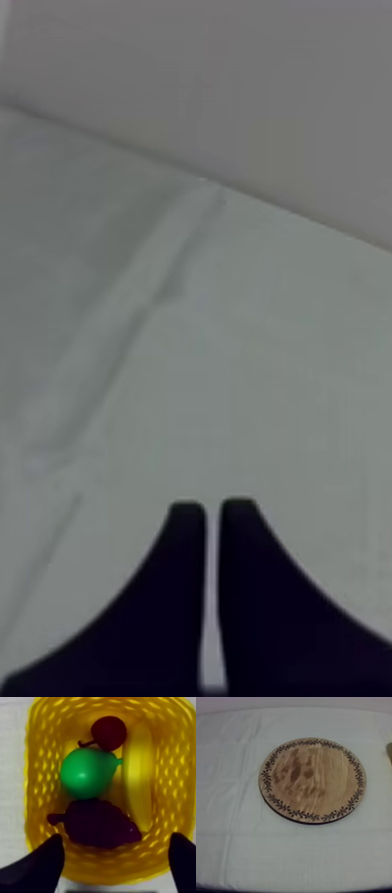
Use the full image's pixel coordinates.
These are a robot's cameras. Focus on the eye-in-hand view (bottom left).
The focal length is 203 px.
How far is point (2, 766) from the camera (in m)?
0.259
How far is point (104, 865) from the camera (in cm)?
22.6
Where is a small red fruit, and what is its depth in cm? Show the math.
Position in the image: (109, 732)
Endpoints: (92, 726), (117, 748)
Span in the image = sqrt((117 - 92)^2 + (748 - 726)^2) = 33 px
Real span ≈ 4.2 cm
Depth = focal length * real span / span in the image = 203 * 4.2 / 33 = 25.8 cm
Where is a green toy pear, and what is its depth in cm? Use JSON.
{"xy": [84, 775], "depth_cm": 22.4}
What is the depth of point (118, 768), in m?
0.269
